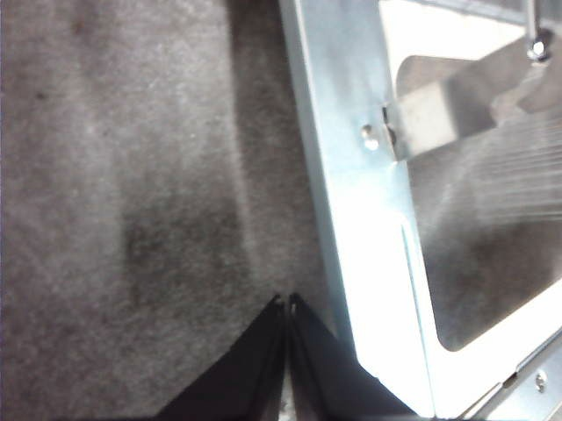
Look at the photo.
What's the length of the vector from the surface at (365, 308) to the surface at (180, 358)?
roughly 5.3 centimetres
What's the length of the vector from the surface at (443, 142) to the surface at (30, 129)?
roughly 10.6 centimetres
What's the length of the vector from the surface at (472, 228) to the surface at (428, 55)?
roughly 7.9 centimetres
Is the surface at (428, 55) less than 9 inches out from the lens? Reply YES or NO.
YES
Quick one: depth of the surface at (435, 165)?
roughly 17.3 centimetres
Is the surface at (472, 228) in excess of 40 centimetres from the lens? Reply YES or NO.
NO
